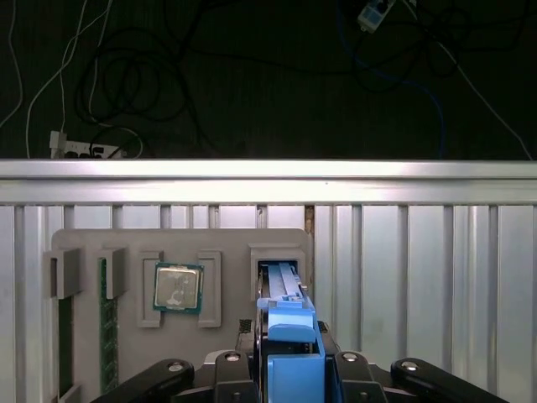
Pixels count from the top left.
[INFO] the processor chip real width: 3 centimeters
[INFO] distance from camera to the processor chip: 25 centimeters
